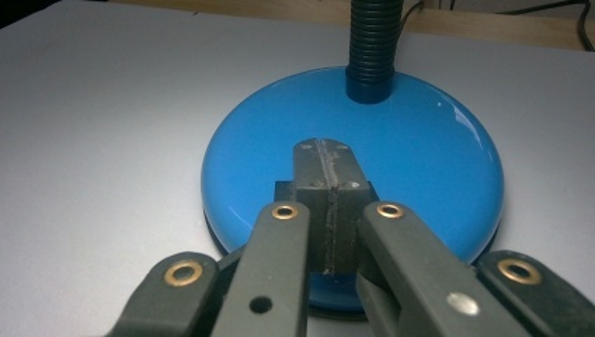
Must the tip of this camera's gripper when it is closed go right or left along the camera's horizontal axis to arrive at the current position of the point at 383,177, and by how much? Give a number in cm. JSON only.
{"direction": "right", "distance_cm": 2.7}

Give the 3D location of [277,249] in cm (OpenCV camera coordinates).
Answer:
(-0.4, 1.6, 6.0)

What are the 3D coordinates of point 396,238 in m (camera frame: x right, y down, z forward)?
(0.021, 0.015, 0.063)

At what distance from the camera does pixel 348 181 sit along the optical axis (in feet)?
0.274

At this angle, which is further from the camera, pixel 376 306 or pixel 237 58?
pixel 237 58

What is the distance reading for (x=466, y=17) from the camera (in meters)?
0.306

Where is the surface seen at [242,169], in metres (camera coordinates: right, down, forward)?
(-0.024, 0.000, 0.136)

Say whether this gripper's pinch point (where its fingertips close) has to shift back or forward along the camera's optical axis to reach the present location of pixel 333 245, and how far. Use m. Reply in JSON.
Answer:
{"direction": "back", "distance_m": 0.031}

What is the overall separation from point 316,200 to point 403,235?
0.081 ft

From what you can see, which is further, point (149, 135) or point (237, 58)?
point (237, 58)

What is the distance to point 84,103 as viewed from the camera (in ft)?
0.740

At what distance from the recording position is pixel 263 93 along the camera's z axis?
0.168 m

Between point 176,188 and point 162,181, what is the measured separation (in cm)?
1.1

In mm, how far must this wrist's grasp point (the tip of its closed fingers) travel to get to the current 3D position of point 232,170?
45

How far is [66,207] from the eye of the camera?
160 millimetres

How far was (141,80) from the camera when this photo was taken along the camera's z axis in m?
0.240

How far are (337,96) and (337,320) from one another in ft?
0.352

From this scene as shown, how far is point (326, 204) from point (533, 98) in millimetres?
182

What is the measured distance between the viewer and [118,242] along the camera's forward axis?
144mm

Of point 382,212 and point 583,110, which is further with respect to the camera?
point 583,110

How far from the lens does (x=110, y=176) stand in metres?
0.173

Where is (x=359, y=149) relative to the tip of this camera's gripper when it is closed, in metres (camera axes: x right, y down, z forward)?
(0.019, -0.015, 0.024)

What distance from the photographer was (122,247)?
0.142 metres

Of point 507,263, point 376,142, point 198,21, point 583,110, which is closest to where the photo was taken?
point 507,263

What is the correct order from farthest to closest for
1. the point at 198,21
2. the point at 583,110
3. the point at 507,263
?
the point at 198,21 > the point at 583,110 > the point at 507,263

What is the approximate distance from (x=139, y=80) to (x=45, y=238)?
138mm

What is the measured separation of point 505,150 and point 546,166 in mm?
19
